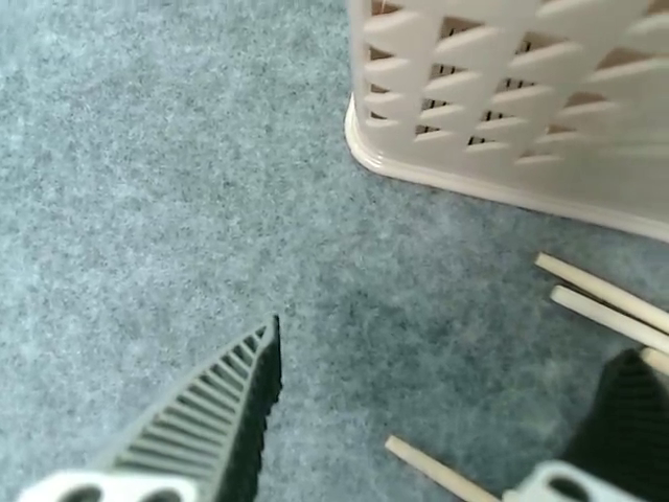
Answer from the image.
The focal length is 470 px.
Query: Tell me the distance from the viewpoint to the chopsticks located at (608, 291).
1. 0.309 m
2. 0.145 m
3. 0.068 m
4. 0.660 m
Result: 2
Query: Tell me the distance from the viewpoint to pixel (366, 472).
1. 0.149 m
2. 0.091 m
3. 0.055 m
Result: 1
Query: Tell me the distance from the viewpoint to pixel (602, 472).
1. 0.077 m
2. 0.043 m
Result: 1
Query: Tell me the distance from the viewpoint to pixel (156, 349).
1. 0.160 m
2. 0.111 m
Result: 1
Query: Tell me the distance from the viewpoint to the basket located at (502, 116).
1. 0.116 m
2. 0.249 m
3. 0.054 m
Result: 1
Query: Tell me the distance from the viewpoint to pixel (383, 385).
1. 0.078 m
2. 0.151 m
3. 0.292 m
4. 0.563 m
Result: 2
